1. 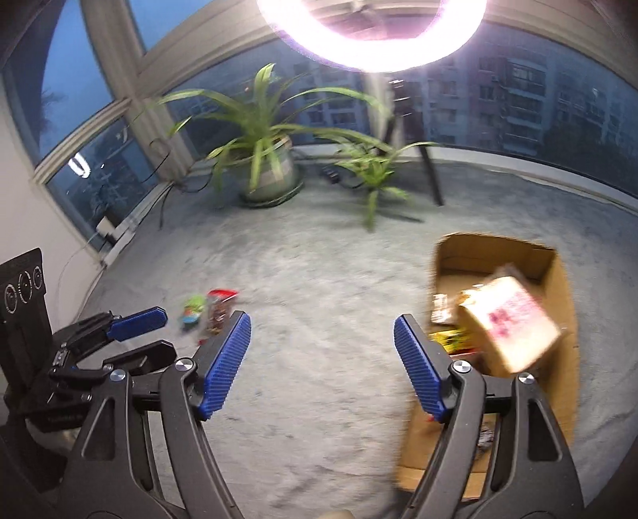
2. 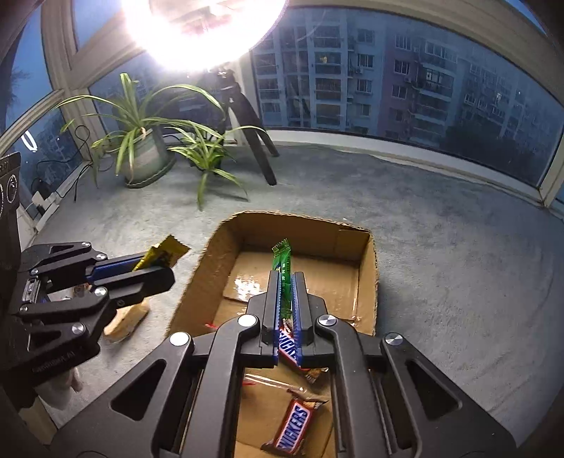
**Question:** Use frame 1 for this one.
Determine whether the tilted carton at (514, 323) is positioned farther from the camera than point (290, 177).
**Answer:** No

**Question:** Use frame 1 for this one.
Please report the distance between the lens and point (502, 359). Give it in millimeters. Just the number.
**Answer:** 158

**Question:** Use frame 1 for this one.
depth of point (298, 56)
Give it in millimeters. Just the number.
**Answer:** 392

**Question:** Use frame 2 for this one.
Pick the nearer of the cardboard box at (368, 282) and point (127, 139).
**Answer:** cardboard box at (368, 282)

